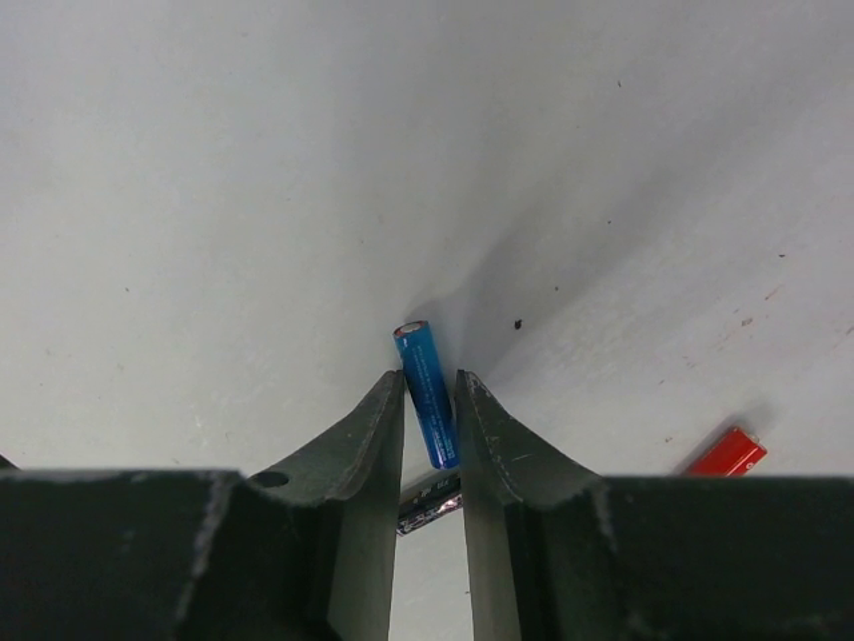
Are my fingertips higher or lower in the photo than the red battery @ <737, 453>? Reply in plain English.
In the photo, the fingertips appear higher than the red battery @ <737, 453>.
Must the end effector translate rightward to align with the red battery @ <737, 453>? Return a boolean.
true
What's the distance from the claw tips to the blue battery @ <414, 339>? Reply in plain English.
Measured at the fingertips, my distance to the blue battery @ <414, 339> is 1.6 centimetres.
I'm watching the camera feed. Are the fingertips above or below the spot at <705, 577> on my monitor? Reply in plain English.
In the picture, the fingertips are above the spot at <705, 577>.
